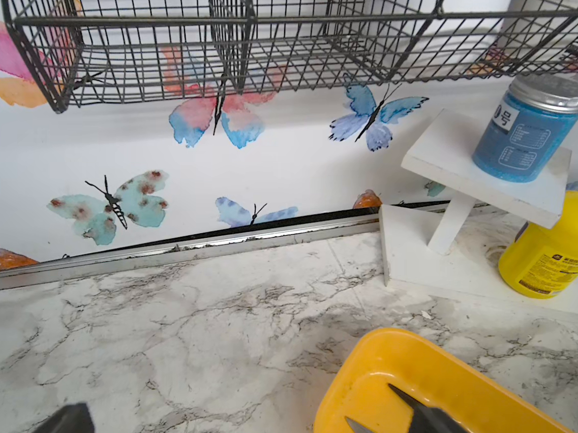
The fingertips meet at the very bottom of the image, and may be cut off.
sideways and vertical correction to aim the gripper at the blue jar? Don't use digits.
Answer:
twenty-seven centimetres right; four centimetres up
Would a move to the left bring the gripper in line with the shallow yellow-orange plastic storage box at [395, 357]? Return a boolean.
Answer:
false
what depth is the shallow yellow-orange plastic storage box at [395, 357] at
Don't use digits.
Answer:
thirty-six centimetres
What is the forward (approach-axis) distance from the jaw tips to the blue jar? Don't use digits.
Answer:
twenty-six centimetres
